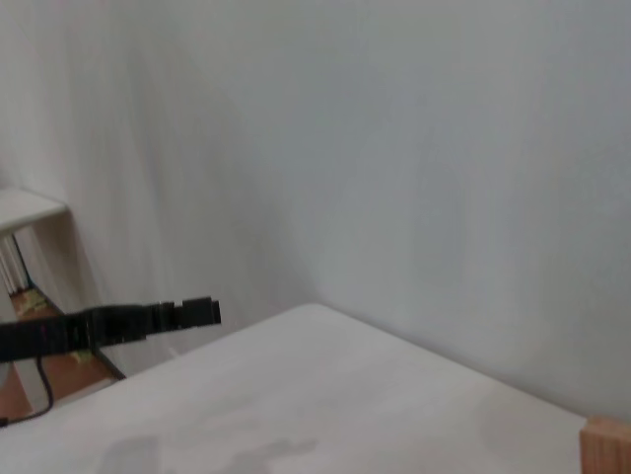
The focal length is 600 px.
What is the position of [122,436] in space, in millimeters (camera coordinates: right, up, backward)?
(-199, -198, -602)

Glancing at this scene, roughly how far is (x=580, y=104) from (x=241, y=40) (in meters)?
0.472

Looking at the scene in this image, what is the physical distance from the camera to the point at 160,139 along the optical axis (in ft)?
3.578

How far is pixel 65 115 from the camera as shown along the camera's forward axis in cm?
150.7

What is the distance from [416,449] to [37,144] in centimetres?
168.3

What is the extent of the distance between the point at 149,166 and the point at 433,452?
86.2 cm

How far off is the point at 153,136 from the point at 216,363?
1.820ft

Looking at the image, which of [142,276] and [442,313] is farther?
[142,276]

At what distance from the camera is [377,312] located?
28.47 inches

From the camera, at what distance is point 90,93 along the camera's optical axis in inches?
51.75

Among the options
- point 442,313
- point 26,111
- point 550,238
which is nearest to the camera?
point 550,238

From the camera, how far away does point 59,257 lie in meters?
2.142

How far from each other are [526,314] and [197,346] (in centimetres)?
89.4

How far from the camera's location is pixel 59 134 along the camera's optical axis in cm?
160.5

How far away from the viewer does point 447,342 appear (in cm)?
63.8

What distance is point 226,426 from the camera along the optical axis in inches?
23.24

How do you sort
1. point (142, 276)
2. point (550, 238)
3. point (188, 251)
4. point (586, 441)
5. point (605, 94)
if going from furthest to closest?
point (142, 276) > point (188, 251) > point (550, 238) > point (605, 94) > point (586, 441)

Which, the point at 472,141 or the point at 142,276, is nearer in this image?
the point at 472,141

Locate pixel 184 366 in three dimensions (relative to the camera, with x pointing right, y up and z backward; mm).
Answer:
(-165, -154, -720)

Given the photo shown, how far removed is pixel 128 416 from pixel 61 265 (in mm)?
1708

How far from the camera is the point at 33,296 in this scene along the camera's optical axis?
9.074ft

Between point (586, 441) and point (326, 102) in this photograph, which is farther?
point (326, 102)

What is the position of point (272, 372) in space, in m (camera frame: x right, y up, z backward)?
(-0.056, -0.151, -0.674)
